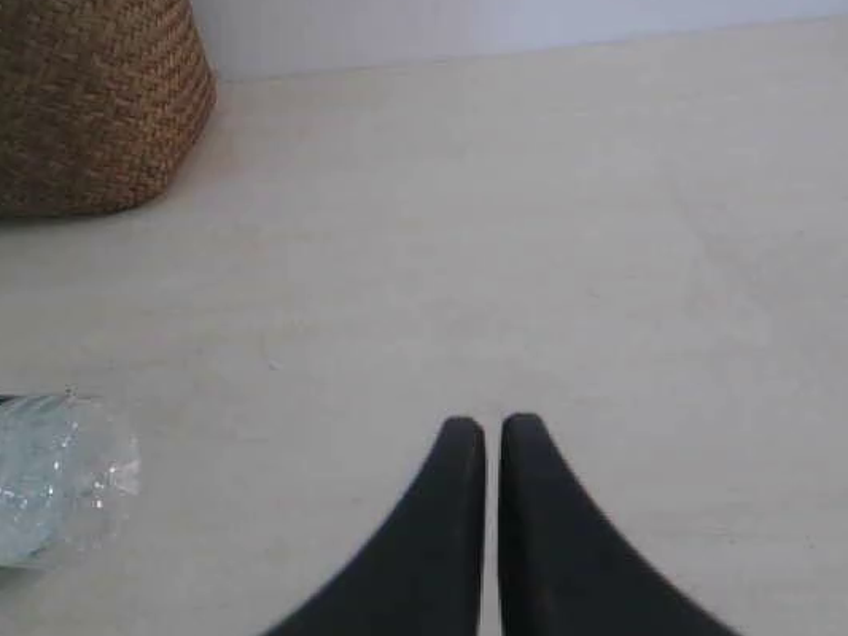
Which way should the camera turn, left or right, for the bottle @ (64, 461) to still be visible after whatever is at the centre of the current view has left the frame?
Answer: left
Which way does the wicker basket @ (101, 75) travel if it's shoved outward, away from the photo's middle, right or left?
Answer: left
To group a napkin with the bottle @ (64, 461), which side of the photo, left or right, should it be placed on?
Answer: left
